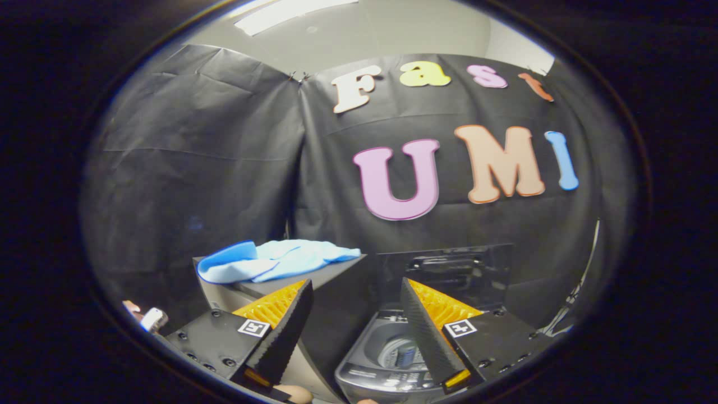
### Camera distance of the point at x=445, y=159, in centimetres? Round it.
Relative to the camera, the point at x=445, y=159 sits at a depth of 55 cm.

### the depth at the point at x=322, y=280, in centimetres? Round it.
In this image, the depth of the point at x=322, y=280 is roughly 25 cm.

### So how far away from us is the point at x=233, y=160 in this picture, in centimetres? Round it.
In this image, the depth of the point at x=233, y=160 is roughly 47 cm.

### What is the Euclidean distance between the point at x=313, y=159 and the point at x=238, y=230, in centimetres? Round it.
distance from the point at x=313, y=159 to the point at x=238, y=230 is roughly 44 cm

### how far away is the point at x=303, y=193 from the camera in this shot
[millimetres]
The point at x=303, y=193 sits 725 mm from the camera.

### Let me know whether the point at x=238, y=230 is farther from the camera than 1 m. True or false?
False.

